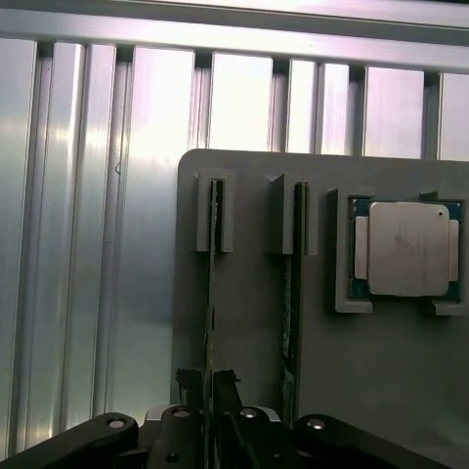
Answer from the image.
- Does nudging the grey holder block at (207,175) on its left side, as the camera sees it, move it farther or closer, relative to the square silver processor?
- closer
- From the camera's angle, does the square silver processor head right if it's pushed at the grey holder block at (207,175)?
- no
